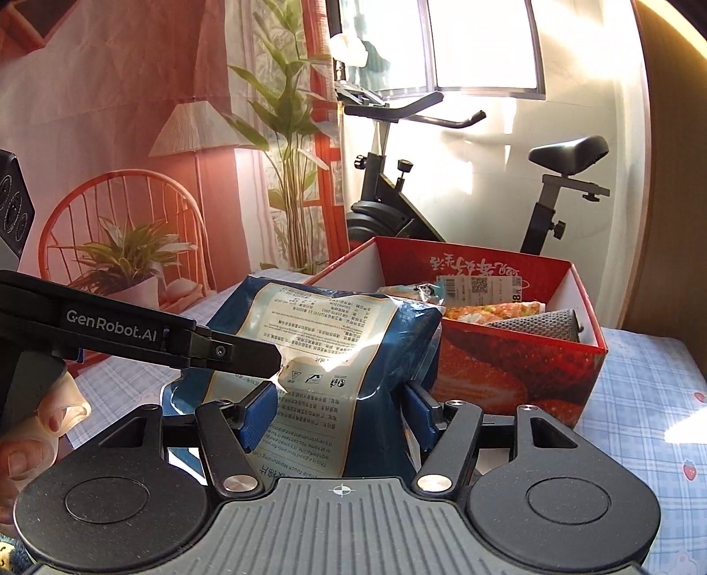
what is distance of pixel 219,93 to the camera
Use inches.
roughly 24.7 inches
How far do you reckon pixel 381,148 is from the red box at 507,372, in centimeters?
roughly 96.7 centimeters
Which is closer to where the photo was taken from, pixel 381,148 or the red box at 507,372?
the red box at 507,372
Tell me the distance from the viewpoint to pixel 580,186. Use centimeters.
roughly 65.2 centimeters
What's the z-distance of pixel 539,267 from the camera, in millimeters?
roughly 388 millimeters
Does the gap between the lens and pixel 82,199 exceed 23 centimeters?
yes
